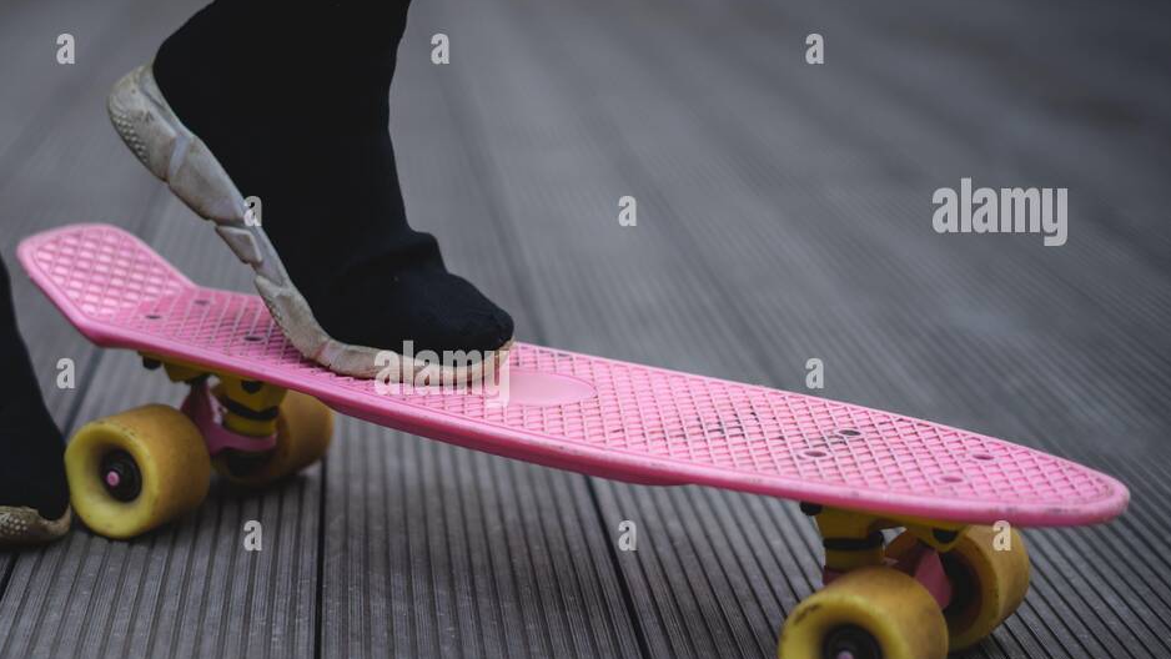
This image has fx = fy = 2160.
### How far would I have to move to get from the yellow skateboard wheel at x=863, y=645 to the pink plastic deck at x=587, y=403 in a straight line? Tell me briefly.
approx 0.188 m

### What depth would a depth sensor at the camera report for the pink plastic deck at x=587, y=403? Tell me briefly.
Maybe 1.032 m.

### What's the camera depth reading for the surface at x=327, y=64? Tell me briefly.
Looks like 1.009 m.

### How far into the scene is the yellow skateboard wheel at x=863, y=645, counting from the camera? Tell me briefly.
Looks like 0.921 m.

### The surface at x=317, y=65 is how far from the camera? Tell me briefly.
1.010 m or so.

### How far is the surface at x=312, y=622 from me, looking through this camera? Answer in a sentence.
The surface at x=312, y=622 sits about 0.994 m away.

